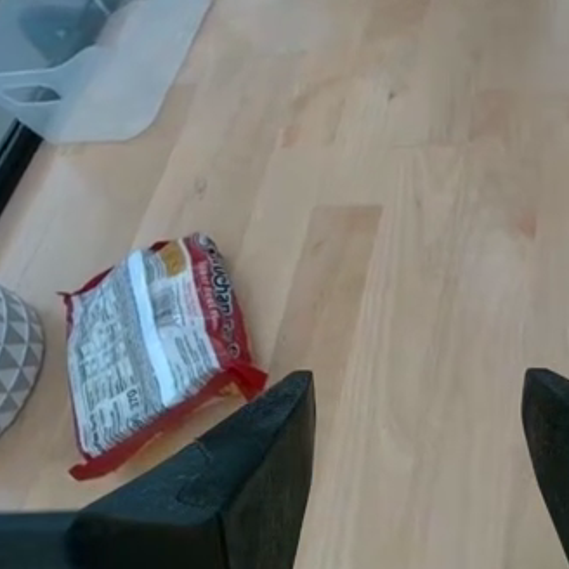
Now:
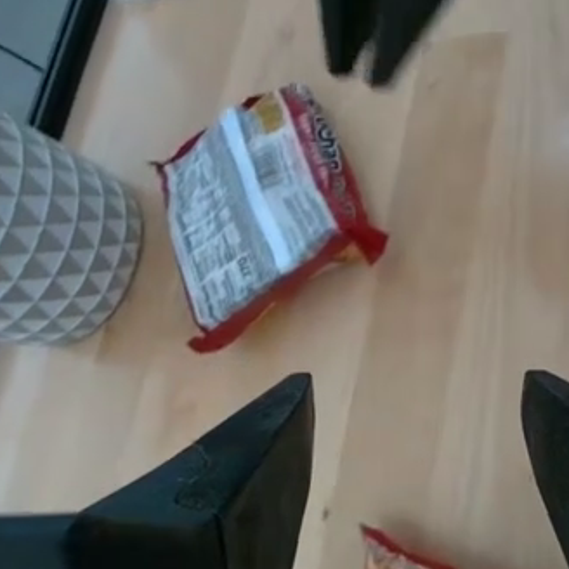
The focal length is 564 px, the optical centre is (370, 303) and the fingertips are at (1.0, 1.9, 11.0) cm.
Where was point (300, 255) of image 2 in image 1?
[184, 391]
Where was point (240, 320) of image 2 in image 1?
[123, 449]
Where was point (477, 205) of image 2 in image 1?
[347, 354]
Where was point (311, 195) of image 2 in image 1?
[200, 336]
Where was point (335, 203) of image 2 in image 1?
[221, 345]
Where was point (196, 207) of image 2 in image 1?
[96, 338]
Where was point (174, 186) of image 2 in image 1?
[78, 317]
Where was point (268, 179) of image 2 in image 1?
[163, 319]
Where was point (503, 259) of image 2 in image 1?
[366, 401]
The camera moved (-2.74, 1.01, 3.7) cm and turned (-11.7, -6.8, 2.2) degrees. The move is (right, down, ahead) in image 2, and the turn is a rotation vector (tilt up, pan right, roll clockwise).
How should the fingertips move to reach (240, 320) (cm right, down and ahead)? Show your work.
Match in image 1: (123, 449)
Lens distortion: small, but the parallax is too slight for a reliable depth
Depth by eye ~ 28.4 cm
Right of the camera = (x - centre x) * depth / focal length = (240 - 370) * 28.4 / 564 = -6.5 cm
Down from the camera = (y - centre y) * depth / focal length = (320 - 303) * 28.4 / 564 = 0.9 cm
Offset = (right, down, depth) - fingertips = (-6.5, 0.9, 28.4) - (1.0, 1.9, 11.0) = (-7.5, -1.0, 17.4) cm
Is that point where the fingertips would close? no
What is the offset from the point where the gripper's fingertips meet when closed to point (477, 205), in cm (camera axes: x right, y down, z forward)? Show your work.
Match in image 1: (347, 354)
Lens distortion: small
Corrected for the turn = (347, 354) rotated by (11.7, 6.8, -2.2) degrees = (414, 238)
Disparity in x = 414 - 477 = -63 px
Pixels from centre = 414 - 370 = 44 px
Depth = (focal length * move right - pixels from centre * move ahead) / disparity = (564 * (-2.74) - 44 * 3.7) / (-63) = (-1545.36 - 162.8) / (-63) = -1708.16 / (-63) = 27.1 cm
Right of the camera = (x - centre x) * depth / focal length = (477 - 370) * 27.1 / 564 = 5.1 cm
Down from the camera = (y - centre y) * depth / focal length = (205 - 303) * 27.1 / 564 = -4.7 cm
Offset = (right, down, depth) - fingertips = (5.1, -4.7, 27.1) - (1.0, 1.9, 11.0) = (4.1, -6.6, 16.1) cm
Is that point where the fingertips would close? no
